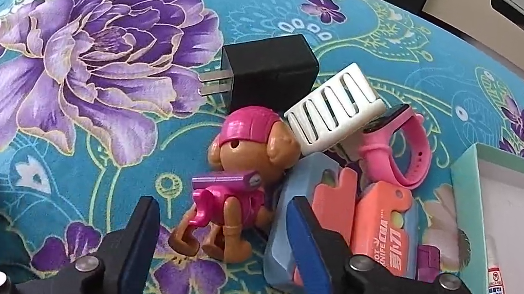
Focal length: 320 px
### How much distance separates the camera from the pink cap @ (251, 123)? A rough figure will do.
It's roughly 15 cm from the lens.

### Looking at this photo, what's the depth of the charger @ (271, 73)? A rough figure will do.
It's about 17 cm away.

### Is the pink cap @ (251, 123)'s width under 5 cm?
Yes

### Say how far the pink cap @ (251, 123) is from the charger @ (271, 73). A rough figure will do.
Approximately 4 cm.

